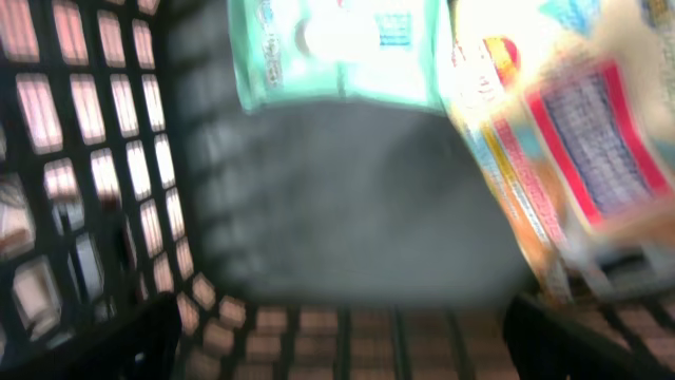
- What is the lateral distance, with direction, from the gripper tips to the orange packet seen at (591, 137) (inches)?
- From here, 5.5in right.
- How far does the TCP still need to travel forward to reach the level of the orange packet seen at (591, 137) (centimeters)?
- I'd say 11.2cm.
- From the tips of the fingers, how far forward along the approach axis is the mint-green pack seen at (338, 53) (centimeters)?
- About 12.5cm.
